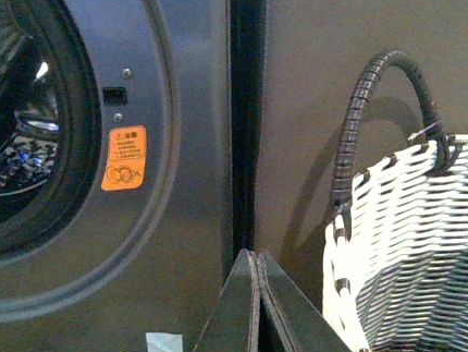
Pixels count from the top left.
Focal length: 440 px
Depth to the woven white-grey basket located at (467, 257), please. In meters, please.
0.393 m
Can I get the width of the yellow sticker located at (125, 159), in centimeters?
3.2 cm
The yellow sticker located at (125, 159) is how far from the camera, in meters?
0.357 m
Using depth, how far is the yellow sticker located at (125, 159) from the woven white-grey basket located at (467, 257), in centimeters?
31.9 cm
